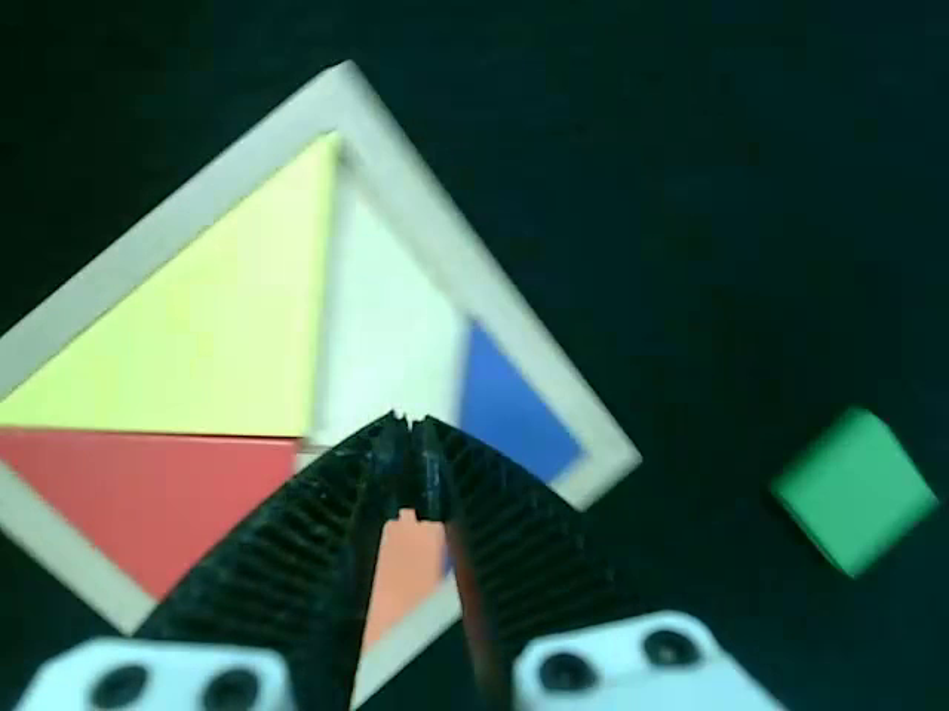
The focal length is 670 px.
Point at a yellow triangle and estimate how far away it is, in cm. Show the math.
Position in the image: (205, 351)
Edge pixels: (159, 270), (295, 434)
Span in pixels = sqrt((295 - 159)^2 + (434 - 270)^2) = 213 px
Physical span: about 4.9 cm
Depth = focal length * physical span / span in pixels = 670 * 4.9 / 213 = 15.4 cm
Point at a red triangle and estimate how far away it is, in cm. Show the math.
Position in the image: (153, 499)
Edge pixels: (142, 585), (148, 434)
Span in pixels = sqrt((148 - 142)^2 + (585 - 434)^2) = 151 px
Physical span: about 3.8 cm
Depth = focal length * physical span / span in pixels = 670 * 3.8 / 151 = 16.9 cm
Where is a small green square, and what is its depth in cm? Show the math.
Position in the image: (854, 492)
Edge pixels: (808, 534), (902, 450)
Span in pixels = sqrt((902 - 808)^2 + (534 - 450)^2) = 126 px
Physical span: about 3.8 cm
Depth = focal length * physical span / span in pixels = 670 * 3.8 / 126 = 20.2 cm
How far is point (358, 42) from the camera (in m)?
0.157
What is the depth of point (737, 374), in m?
0.191
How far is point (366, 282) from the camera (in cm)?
16.6
